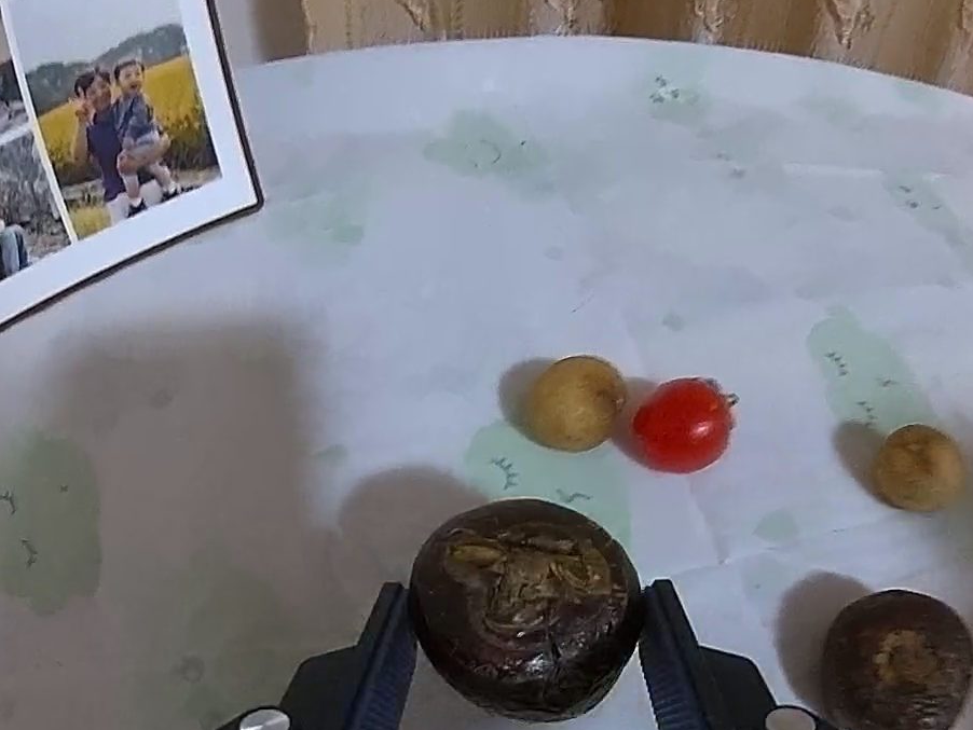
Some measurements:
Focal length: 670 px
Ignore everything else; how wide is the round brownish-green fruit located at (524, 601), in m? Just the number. 0.041
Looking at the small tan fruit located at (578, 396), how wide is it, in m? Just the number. 0.025
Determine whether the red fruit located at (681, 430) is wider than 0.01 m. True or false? true
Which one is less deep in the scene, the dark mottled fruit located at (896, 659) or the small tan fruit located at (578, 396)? dark mottled fruit
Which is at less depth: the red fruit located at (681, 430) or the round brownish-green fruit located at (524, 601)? round brownish-green fruit
